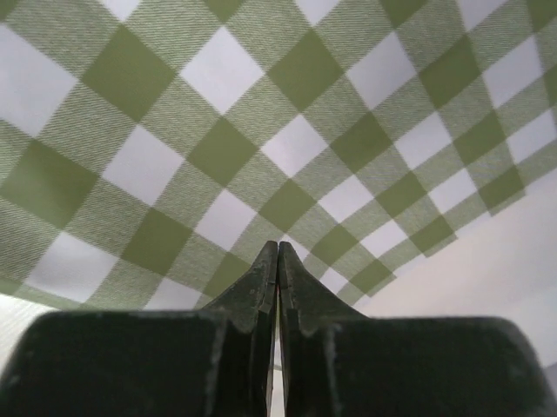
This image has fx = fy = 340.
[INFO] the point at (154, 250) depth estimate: 183 mm
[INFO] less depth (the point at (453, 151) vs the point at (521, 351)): the point at (521, 351)
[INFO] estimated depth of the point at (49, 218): 156 mm
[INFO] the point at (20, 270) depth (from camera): 170 mm
